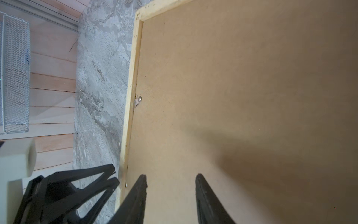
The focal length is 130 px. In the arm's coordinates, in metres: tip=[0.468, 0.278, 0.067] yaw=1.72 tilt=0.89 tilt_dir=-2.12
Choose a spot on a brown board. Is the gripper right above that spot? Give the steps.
Brown board: pixel (232, 87)
Spot straight below the gripper: (195, 166)
Offset right in the picture ≈ 0.035 m
Offset up in the picture ≈ 0.067 m
Picture right, in the arm's axes = (cos(yaw), sin(yaw)) = (cos(1.72), sin(1.72)) = (-0.149, 0.989)
Picture up, in the arm's axes = (-sin(yaw), cos(yaw)) = (-0.989, -0.149)
Move = offset right × picture right + offset up × picture up = 0.035 × (-0.149, 0.989) + 0.067 × (-0.989, -0.149) = (-0.071, 0.025) m
Target = tip + move = (0.468, 0.278) + (-0.071, 0.025) = (0.397, 0.303) m
Distance to move = √((-0.071)² + 0.025²) = 0.075 m
Lined up (within 0.02 m)? 0.075 ≥ 0.02, so no
